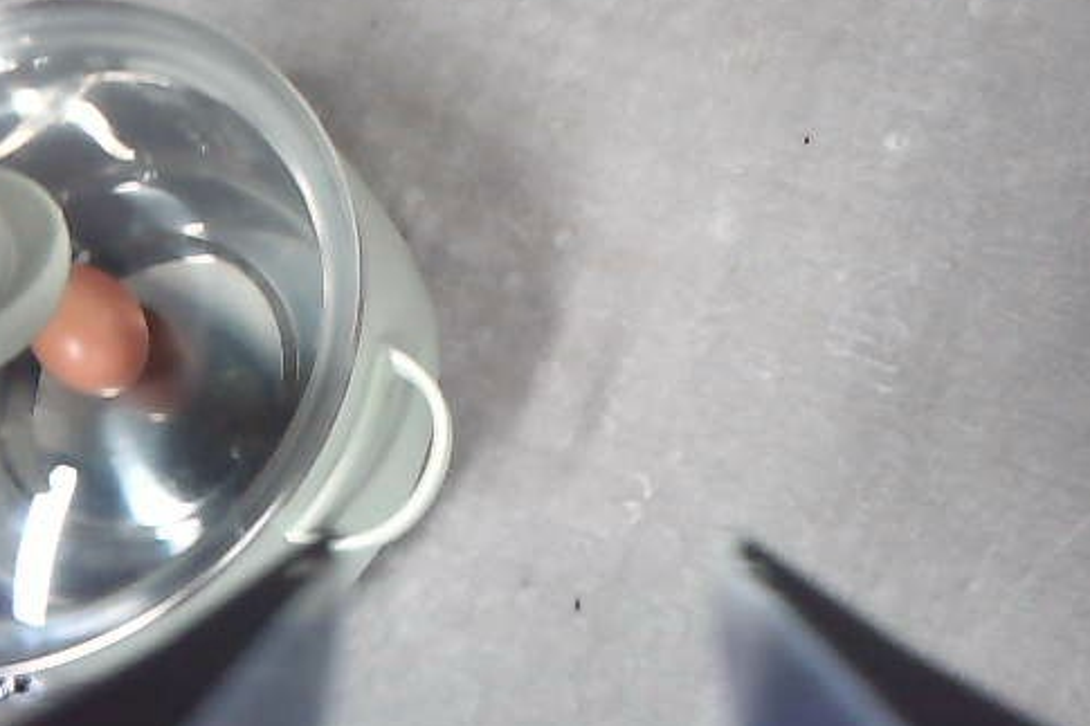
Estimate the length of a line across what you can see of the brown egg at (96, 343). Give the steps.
Actual size: about 4.4 cm
Endpoints: (72, 390), (125, 288)
Apparent size = sqrt((125 - 72)^2 + (390 - 288)^2) = 115 px
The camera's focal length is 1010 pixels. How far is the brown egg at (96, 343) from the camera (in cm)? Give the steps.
Depth = focal length * actual size / apparent size = 1010 * 4.4 / 115 = 38.6 cm
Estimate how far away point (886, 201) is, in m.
0.459
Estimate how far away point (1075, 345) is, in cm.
43.1
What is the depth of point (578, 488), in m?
0.440
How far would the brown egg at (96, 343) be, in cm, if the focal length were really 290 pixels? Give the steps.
Depth = focal length * actual size / apparent size = 290 * 4.4 / 115 = 11.1 cm
